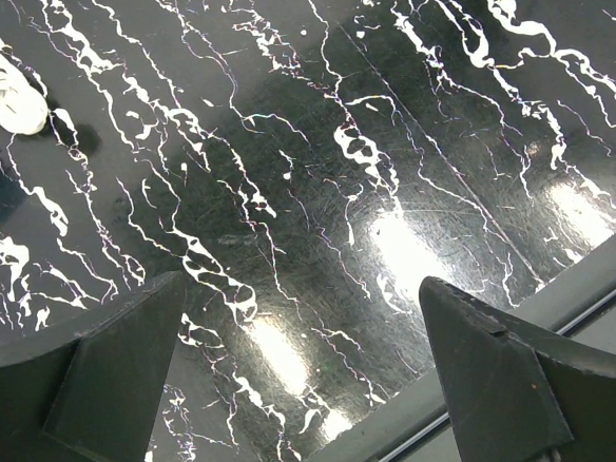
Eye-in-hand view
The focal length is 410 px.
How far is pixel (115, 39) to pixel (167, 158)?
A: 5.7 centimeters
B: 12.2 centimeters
B
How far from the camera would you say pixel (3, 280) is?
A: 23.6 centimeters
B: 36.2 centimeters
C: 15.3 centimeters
B
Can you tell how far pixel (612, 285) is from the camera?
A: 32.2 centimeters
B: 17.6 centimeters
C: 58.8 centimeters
A
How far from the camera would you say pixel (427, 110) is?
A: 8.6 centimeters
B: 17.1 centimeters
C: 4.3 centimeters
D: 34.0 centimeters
D
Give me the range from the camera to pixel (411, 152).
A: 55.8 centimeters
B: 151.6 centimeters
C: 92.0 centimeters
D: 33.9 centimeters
D
